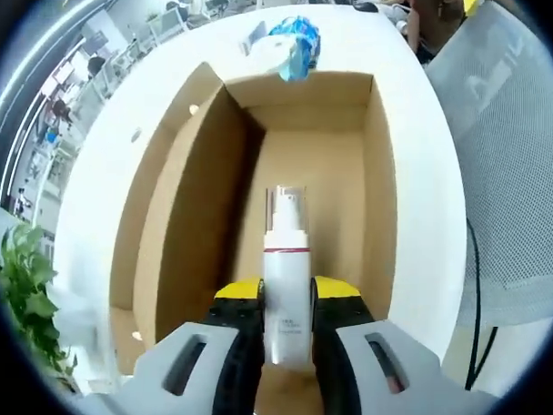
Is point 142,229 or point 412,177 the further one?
point 142,229

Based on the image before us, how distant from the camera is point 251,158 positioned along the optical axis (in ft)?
0.764

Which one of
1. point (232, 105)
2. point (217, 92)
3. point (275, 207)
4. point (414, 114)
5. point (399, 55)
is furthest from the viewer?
point (399, 55)

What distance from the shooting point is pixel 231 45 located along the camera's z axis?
1.216 ft

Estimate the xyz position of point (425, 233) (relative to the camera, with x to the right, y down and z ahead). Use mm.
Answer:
(164, 32, 166)

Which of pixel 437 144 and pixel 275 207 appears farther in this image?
pixel 437 144

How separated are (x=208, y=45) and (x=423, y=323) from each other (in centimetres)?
78.4

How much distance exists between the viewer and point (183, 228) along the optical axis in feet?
0.483

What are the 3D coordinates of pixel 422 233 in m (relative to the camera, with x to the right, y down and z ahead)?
(0.160, 0.031, 0.166)

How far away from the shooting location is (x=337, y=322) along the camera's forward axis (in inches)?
2.51

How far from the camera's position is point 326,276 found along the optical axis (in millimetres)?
176

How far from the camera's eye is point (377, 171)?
14.5 centimetres

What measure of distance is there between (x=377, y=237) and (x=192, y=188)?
0.157 m

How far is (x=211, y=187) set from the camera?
179 millimetres

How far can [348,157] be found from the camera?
0.206 m

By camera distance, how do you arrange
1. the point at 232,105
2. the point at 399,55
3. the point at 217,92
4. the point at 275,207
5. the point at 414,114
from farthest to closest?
the point at 399,55
the point at 414,114
the point at 232,105
the point at 217,92
the point at 275,207

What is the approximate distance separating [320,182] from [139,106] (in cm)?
53.4

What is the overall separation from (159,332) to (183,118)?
0.855 feet

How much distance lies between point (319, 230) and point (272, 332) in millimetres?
116

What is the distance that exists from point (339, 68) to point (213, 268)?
358mm

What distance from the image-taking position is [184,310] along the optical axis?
0.141m

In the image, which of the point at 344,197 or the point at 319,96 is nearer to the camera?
the point at 319,96

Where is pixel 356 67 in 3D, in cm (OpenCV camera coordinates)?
(14.1, -24.6, 25.3)
